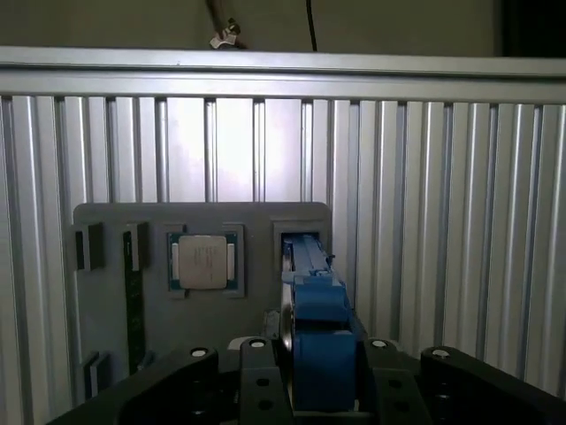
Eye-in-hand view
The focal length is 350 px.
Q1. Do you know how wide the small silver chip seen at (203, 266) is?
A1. About 3.7 centimeters, judging by the image.

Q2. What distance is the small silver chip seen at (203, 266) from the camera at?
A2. I'd estimate 26.9 centimeters.

